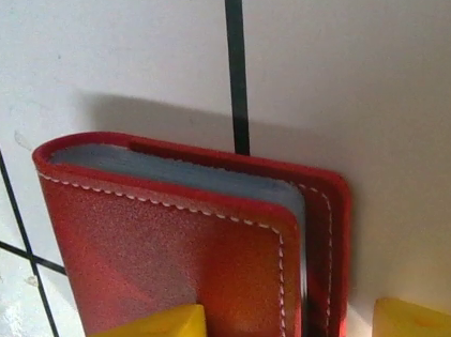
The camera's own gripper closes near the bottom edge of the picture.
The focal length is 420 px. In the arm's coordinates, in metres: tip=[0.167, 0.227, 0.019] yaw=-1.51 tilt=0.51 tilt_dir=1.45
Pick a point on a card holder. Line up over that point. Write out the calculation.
Card holder: at (205, 249)
Going straight down, the gripper lands at: (288, 324)
Offset right in the image ≈ -0.014 m
Offset up in the image ≈ 0.021 m
Image right, in the arm's axes = (cos(yaw), sin(yaw)) = (cos(-1.51), sin(-1.51)) = (0.061, -0.998)
Image up, in the arm's axes = (-sin(yaw), cos(yaw)) = (0.998, 0.061)
Move = offset right · image right + offset up · image up = -0.014 · (0.061, -0.998) + 0.021 · (0.998, 0.061) = (0.020, 0.015) m
Target = tip + move = (0.167, 0.227) + (0.020, 0.015) = (0.187, 0.242) m
Distance to move = √(0.020² + 0.015²) = 0.025 m
Lined up before the move (within 0.02 m)? 0.025 ≥ 0.02, so no
